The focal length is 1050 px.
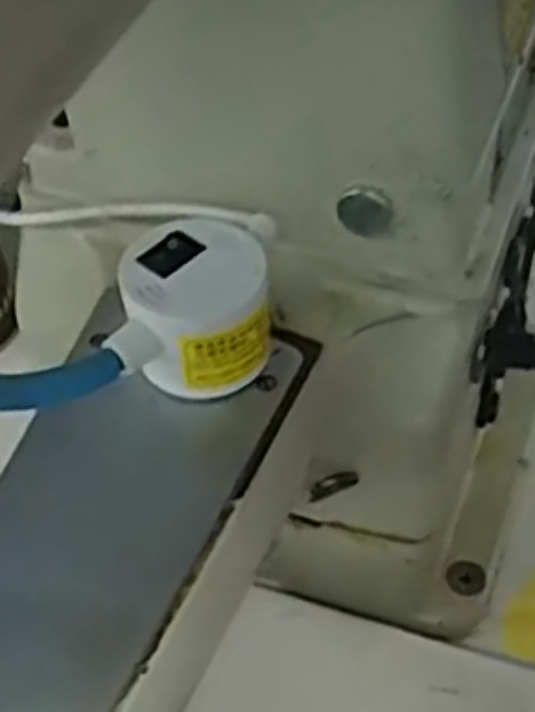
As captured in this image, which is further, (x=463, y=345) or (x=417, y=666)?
(x=417, y=666)

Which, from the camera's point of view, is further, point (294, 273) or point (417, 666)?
point (417, 666)

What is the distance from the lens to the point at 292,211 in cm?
30.0

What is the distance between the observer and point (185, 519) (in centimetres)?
25.6

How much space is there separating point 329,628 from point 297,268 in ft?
0.47

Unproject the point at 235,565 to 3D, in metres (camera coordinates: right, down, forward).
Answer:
(-0.008, 0.053, 0.266)

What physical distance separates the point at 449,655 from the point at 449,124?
0.19 metres

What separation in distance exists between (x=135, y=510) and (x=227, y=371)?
0.139 ft

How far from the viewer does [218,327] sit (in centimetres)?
26.1

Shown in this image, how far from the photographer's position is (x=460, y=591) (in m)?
0.40

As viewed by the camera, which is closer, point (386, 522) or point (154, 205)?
point (154, 205)

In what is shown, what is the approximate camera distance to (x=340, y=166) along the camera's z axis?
0.29 metres

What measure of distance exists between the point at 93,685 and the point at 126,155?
0.506 ft

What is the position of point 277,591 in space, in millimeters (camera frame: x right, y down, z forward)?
(4, 91, 400)

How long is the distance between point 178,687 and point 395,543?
13.3 centimetres

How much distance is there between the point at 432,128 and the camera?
0.27m

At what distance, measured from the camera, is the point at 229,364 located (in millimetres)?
270

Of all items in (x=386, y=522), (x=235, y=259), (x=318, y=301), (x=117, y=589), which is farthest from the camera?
(x=386, y=522)

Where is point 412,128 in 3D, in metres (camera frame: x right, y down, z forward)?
(0.036, -0.056, 0.268)

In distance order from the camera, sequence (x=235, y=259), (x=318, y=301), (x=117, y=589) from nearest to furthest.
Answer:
(x=117, y=589) → (x=235, y=259) → (x=318, y=301)

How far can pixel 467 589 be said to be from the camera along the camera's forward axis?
15.80 inches

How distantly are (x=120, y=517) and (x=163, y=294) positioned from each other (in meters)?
0.06

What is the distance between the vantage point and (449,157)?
270mm
